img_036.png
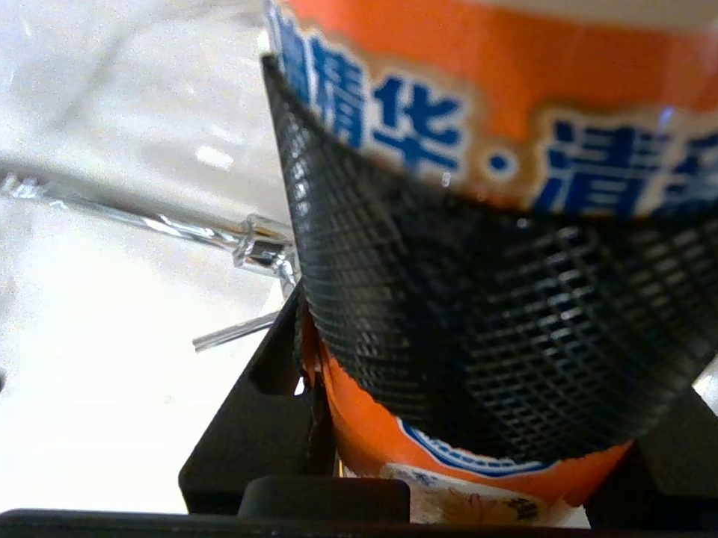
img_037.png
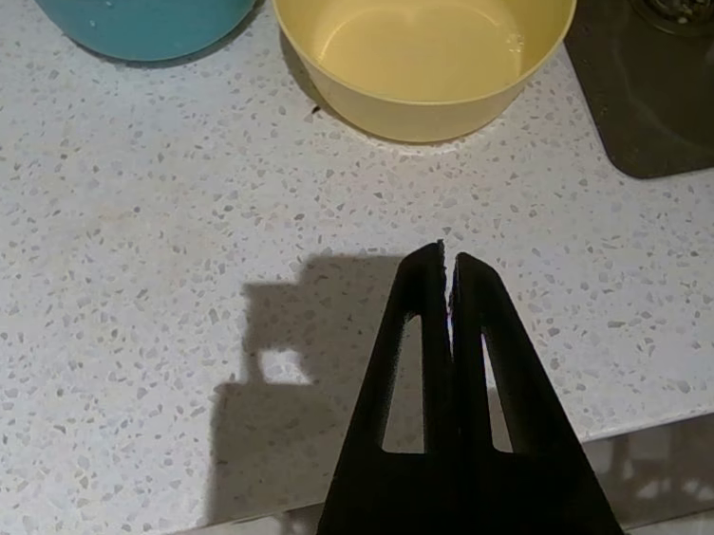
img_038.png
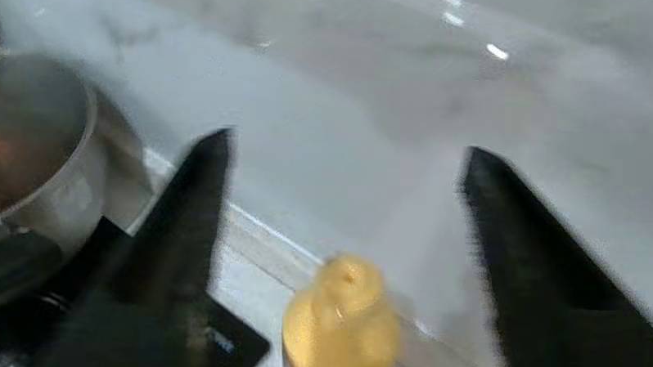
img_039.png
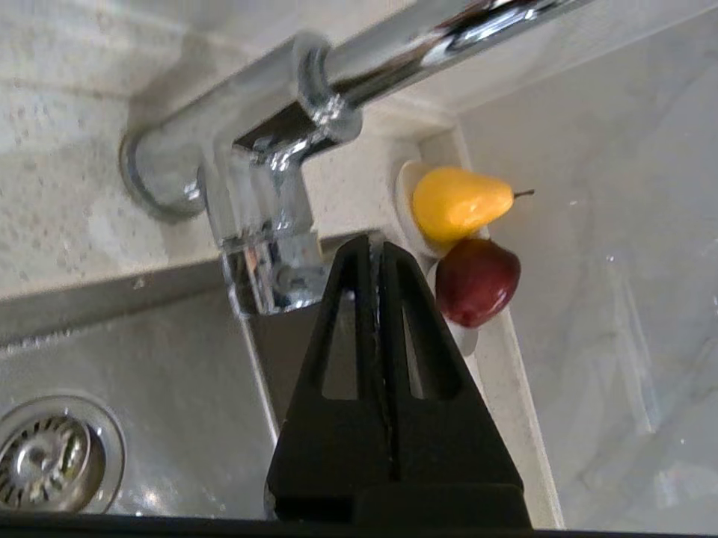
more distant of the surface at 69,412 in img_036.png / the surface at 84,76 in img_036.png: The surface at 69,412 in img_036.png.
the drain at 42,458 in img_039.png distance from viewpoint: 366 millimeters.
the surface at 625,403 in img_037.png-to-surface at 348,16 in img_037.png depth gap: 57 millimeters.
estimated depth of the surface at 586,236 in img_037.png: 257 millimeters.
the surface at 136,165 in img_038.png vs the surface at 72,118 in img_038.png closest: The surface at 72,118 in img_038.png.
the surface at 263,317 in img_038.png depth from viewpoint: 435 millimeters.
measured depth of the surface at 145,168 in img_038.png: 538 millimeters.
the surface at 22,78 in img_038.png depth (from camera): 474 millimeters.
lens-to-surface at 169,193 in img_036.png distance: 416 millimeters.
